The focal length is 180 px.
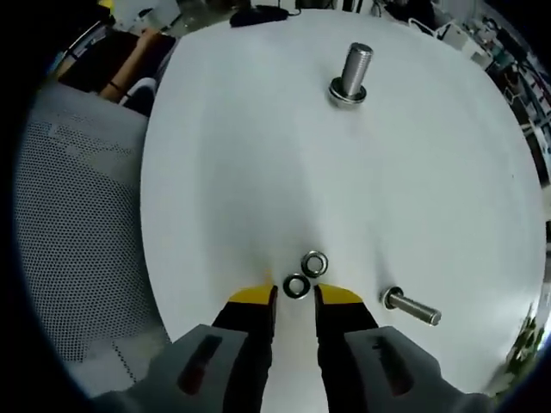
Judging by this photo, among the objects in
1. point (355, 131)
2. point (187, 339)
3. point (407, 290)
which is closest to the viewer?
point (187, 339)

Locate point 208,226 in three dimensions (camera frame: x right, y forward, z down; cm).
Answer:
(-6.1, 12.8, 1.5)

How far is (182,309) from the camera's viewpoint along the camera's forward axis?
0.378ft

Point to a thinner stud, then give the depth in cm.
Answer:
(411, 307), 8.0 cm

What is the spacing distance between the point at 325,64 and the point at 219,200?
19.0 centimetres

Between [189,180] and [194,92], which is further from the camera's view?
[194,92]

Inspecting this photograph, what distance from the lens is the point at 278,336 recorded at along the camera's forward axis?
0.111 m

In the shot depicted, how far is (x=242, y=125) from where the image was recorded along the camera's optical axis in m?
0.145

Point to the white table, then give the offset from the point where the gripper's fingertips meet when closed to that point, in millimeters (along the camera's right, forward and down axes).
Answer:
(242, 155), offset (-49, 12, -96)

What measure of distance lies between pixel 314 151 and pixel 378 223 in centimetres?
7.4

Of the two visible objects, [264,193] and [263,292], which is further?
[264,193]

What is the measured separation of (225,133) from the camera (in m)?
0.144

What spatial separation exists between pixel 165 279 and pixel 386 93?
0.288 meters

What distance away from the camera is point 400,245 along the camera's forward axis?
0.404ft

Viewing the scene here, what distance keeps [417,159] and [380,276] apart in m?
0.112

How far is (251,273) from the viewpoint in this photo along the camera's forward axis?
12.2 cm

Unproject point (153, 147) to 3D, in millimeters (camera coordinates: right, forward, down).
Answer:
(-142, 145, -62)

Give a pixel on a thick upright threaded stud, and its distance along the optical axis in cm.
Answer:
[353,72], 11.0 cm

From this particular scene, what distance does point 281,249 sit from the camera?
12.5 cm

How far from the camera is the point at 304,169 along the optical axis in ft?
0.445

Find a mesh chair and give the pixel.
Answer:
[78,224]
